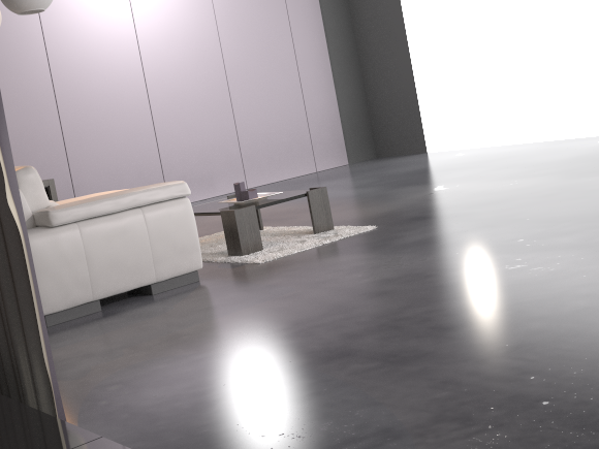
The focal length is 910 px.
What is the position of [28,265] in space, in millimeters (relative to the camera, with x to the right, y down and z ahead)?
(-639, 97, 2149)

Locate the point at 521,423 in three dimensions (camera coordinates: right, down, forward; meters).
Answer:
(0.50, 0.45, 2.14)

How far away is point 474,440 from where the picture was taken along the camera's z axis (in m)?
2.09

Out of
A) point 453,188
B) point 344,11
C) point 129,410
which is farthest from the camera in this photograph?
point 344,11

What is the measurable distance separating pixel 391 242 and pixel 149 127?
195 inches

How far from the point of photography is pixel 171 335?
3644mm

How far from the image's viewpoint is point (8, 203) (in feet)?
6.94

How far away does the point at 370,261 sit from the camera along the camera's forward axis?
4457mm

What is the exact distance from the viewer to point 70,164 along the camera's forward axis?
8776 millimetres

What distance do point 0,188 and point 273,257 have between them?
9.63 feet

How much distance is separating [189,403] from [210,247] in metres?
3.17

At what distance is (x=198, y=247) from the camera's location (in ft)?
15.6

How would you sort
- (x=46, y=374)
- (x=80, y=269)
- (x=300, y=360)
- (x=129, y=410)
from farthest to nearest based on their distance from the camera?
1. (x=80, y=269)
2. (x=300, y=360)
3. (x=129, y=410)
4. (x=46, y=374)

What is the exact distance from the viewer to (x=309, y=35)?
10576 millimetres

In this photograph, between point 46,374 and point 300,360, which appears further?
point 300,360

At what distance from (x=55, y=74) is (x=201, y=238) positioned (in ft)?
10.7

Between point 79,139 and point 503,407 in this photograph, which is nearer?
point 503,407

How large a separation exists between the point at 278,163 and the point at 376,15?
2143 millimetres

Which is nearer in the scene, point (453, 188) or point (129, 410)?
point (129, 410)

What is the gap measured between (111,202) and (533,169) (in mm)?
3730

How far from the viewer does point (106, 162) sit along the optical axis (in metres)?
9.01

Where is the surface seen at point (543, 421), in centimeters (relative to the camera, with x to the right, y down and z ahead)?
(55, 44, 213)

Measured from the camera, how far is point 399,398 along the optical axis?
2.45 m
